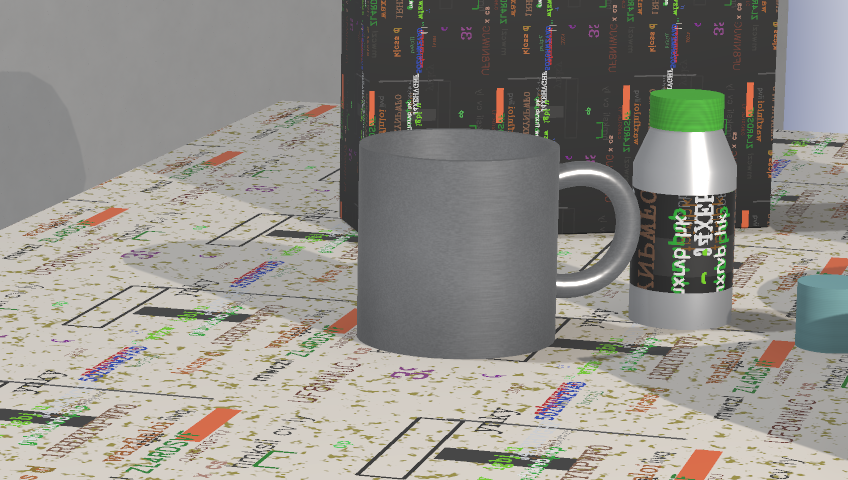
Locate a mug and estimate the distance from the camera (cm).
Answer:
(472, 241), 115.6 cm

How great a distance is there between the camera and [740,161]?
56.14 inches

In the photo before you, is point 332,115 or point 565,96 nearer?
point 565,96

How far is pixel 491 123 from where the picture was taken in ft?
4.564

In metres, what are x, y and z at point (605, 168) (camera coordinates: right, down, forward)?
(0.072, -0.028, 1.204)

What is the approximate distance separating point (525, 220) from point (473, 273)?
0.095ft

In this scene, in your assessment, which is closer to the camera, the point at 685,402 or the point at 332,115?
the point at 685,402

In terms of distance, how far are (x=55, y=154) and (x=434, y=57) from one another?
352.7 centimetres

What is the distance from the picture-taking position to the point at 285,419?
42.17 inches

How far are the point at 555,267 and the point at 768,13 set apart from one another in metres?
0.276

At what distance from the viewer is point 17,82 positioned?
476.7cm

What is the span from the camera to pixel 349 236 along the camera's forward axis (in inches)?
55.05

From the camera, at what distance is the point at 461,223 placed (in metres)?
1.154

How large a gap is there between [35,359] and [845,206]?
497 mm

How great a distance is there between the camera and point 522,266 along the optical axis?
116.6 centimetres

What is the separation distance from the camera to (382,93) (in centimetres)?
137.5

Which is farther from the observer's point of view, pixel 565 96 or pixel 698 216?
pixel 565 96

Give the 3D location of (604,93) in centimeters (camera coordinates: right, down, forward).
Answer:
(8.4, -6.8, 140.2)
